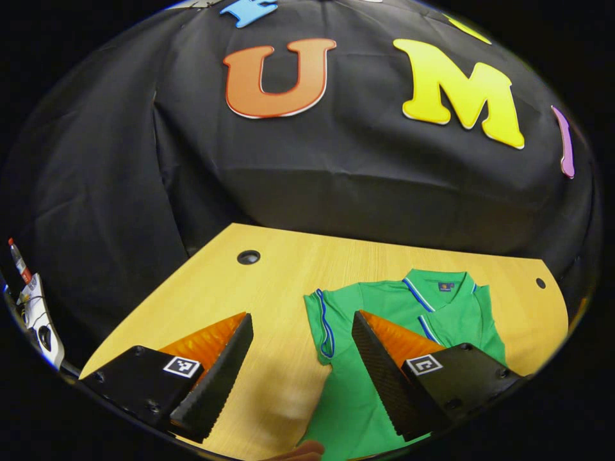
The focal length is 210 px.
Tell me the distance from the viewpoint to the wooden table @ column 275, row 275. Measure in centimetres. 38.5cm
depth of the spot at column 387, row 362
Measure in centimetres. 7.6cm
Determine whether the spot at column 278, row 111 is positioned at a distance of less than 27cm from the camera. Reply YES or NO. NO
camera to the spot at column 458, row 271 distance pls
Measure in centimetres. 36.8cm
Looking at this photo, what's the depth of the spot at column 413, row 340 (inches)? 3.6in
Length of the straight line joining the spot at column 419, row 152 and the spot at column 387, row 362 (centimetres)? 42.0cm
